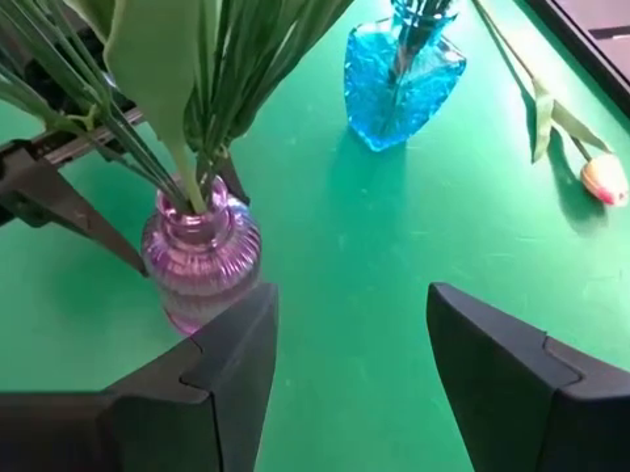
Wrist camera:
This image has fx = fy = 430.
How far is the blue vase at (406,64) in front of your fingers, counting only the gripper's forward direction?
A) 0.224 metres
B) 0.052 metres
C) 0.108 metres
A
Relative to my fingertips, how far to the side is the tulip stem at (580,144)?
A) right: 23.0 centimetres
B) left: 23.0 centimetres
A
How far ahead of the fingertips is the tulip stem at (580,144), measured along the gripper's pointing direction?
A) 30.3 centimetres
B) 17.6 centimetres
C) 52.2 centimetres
A
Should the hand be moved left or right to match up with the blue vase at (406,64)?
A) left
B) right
B
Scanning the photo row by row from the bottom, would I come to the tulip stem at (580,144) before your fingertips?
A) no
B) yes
A
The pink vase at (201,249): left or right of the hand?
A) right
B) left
B
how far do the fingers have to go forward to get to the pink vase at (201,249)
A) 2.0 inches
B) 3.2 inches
B
